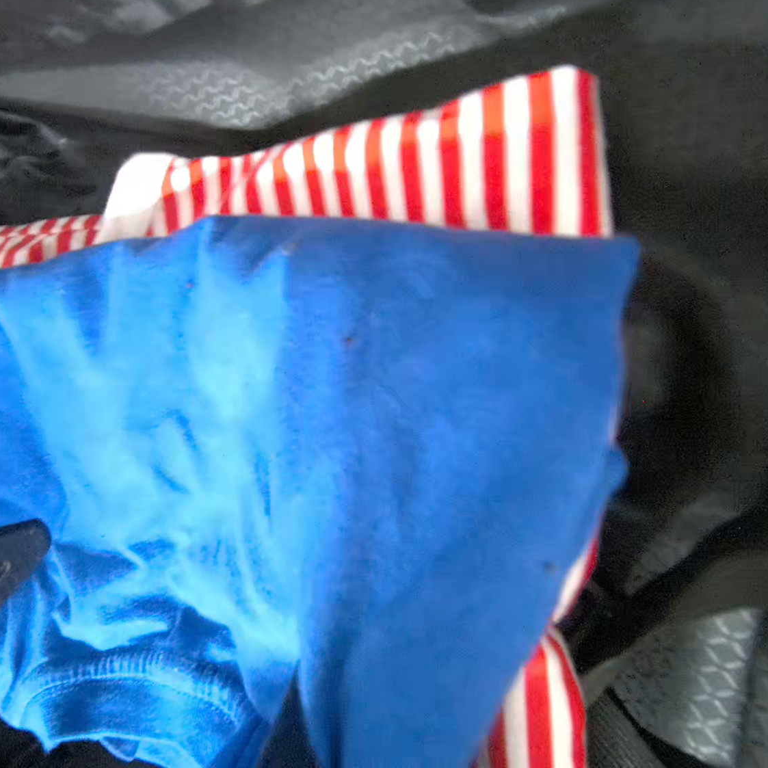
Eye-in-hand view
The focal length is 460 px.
side-to-side offset of the red-and-white striped garment located at column 422, row 160 from fingertips
Report lengths in inches. Reply in plain English.
Measured sideways from the fingers, the position of the red-and-white striped garment located at column 422, row 160 is 0.8 in to the right.
Is the red-and-white striped garment located at column 422, row 160 higher or lower than the gripper's aim point in the wrist camera, and by what distance (inches)? Reply in plain English.
In the end effector frame, the vertical misalignment between the approach axis and the red-and-white striped garment located at column 422, row 160 is 3.3 in up.
How far is the red-and-white striped garment located at column 422, row 160 in front of your fingers, counting only the gripper's forward direction (inches)? Reply in plain English.
In the gripper's forward direction, the gap from the tips to the red-and-white striped garment located at column 422, row 160 measures 2.2 in.
